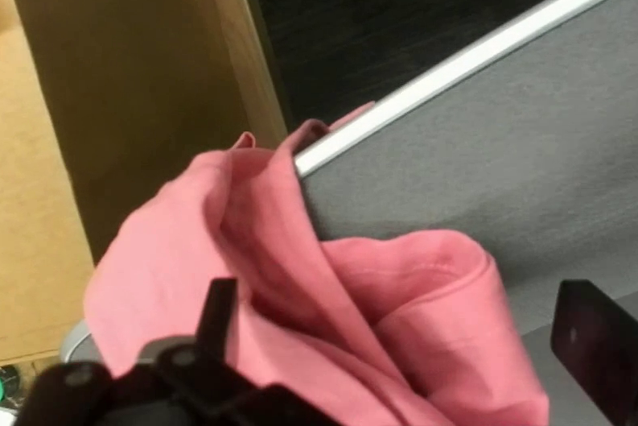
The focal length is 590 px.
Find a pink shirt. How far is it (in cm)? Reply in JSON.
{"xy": [372, 324], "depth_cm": 20.6}
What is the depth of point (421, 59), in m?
1.227
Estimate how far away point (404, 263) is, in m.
0.193
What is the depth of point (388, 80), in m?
1.261
